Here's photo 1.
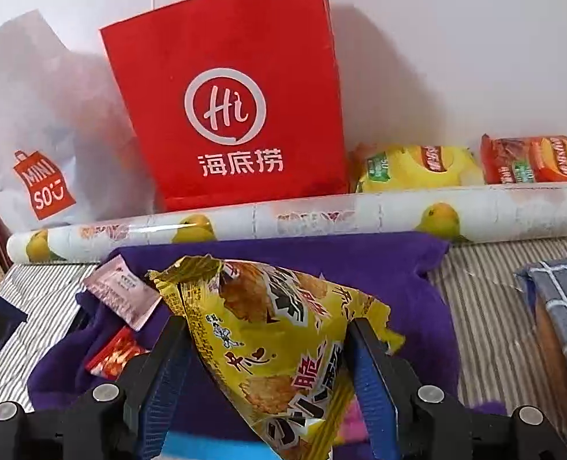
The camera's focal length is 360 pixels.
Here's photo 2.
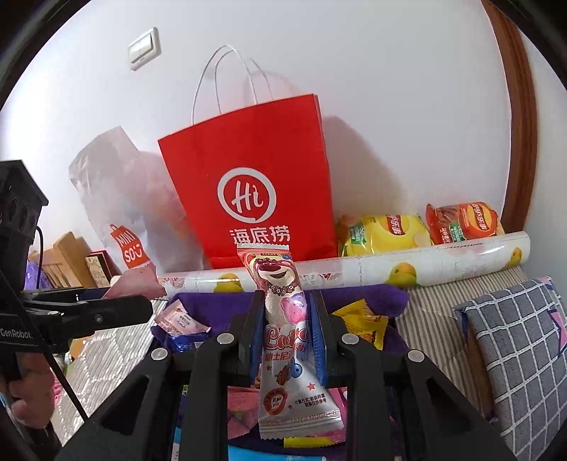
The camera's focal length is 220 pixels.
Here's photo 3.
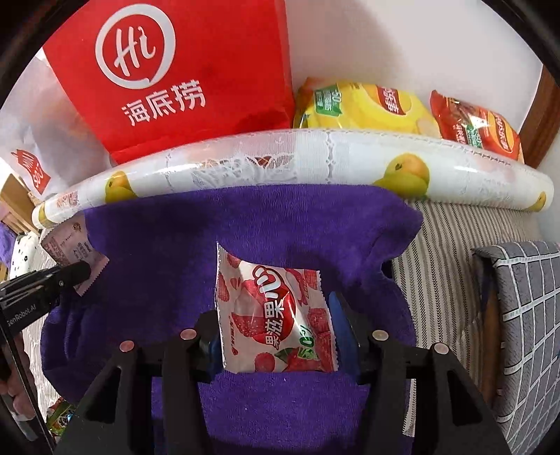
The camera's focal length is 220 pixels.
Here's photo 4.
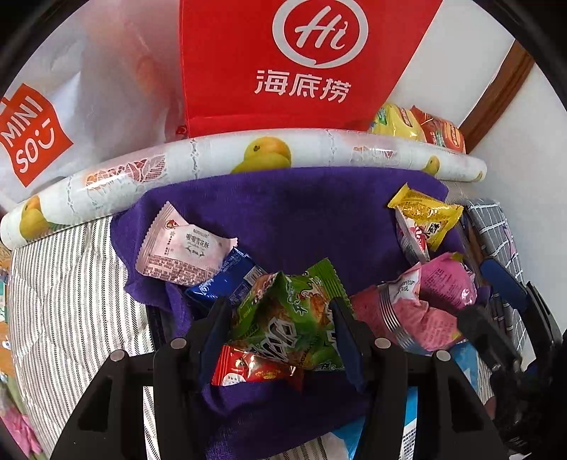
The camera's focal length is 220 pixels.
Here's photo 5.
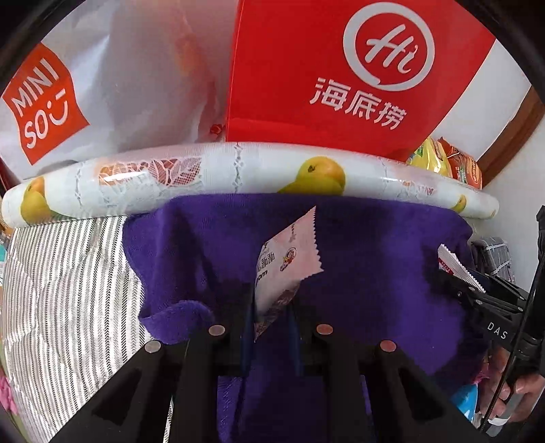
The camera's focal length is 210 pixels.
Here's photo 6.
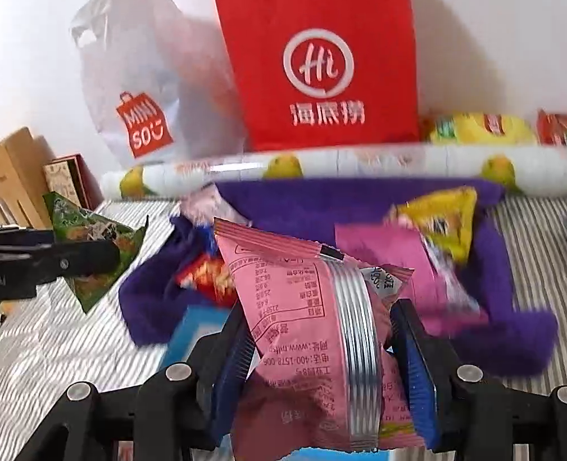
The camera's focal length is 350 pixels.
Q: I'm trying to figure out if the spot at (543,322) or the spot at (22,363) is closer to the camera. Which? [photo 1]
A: the spot at (543,322)
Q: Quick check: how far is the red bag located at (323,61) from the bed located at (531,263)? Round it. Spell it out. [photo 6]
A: thirty-one centimetres
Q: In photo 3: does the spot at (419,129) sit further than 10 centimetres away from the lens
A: yes
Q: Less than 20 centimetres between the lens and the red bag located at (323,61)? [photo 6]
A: no
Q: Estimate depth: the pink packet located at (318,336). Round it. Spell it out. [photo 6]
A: nine centimetres
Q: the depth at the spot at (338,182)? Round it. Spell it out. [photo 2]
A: thirty-nine centimetres
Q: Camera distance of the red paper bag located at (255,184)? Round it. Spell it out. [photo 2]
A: twenty-eight centimetres
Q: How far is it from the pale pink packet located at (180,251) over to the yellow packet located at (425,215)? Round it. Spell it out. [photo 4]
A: twenty-three centimetres
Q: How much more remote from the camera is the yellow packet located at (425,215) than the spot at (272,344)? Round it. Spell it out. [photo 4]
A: nine centimetres
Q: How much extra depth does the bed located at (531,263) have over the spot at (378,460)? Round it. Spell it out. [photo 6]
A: thirteen centimetres
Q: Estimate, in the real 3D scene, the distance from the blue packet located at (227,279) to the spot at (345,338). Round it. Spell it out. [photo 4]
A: nine centimetres
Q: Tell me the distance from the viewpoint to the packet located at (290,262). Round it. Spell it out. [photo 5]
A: eight centimetres
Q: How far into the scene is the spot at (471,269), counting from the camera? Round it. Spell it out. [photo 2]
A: twenty-four centimetres
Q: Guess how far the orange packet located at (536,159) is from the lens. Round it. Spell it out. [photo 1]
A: thirty-seven centimetres
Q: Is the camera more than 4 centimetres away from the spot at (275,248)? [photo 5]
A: yes
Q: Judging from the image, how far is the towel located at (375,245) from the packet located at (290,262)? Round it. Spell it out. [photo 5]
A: fourteen centimetres
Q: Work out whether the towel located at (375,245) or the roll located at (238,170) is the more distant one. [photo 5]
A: the towel
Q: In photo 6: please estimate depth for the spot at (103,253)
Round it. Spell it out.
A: eighteen centimetres
